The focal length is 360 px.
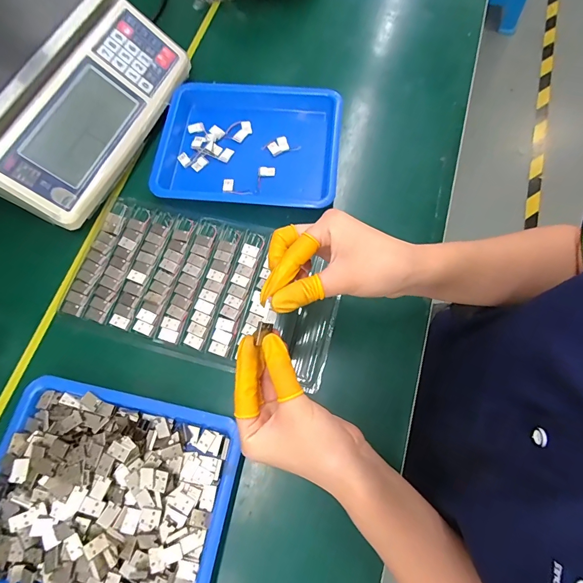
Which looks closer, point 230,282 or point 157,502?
point 157,502

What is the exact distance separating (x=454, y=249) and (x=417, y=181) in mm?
186

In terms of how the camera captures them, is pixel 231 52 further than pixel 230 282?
Yes

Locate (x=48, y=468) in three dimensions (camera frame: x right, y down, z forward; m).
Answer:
(-0.210, 0.153, 0.312)

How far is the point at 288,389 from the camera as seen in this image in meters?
0.26

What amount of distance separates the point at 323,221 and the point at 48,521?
33.6cm

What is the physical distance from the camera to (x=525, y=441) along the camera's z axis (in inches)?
8.97

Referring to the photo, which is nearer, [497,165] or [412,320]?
[412,320]

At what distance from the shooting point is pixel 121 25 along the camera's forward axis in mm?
435

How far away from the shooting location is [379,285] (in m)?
0.27

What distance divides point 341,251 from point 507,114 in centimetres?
163.8

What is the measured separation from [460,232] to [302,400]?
1553mm

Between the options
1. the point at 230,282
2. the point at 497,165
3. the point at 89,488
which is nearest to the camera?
the point at 89,488

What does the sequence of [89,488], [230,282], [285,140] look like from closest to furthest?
[89,488]
[230,282]
[285,140]

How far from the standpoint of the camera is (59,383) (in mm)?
348

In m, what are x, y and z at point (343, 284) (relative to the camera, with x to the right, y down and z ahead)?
(0.038, -0.005, 0.268)

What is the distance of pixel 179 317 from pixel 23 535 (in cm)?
22.1

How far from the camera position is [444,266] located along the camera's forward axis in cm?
27.3

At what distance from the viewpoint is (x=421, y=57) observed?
1.683ft

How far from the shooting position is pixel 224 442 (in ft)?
1.11

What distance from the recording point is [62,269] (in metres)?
0.42

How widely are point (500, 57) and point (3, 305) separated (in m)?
1.91

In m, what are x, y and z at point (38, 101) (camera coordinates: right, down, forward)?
(-0.279, -0.209, 0.399)
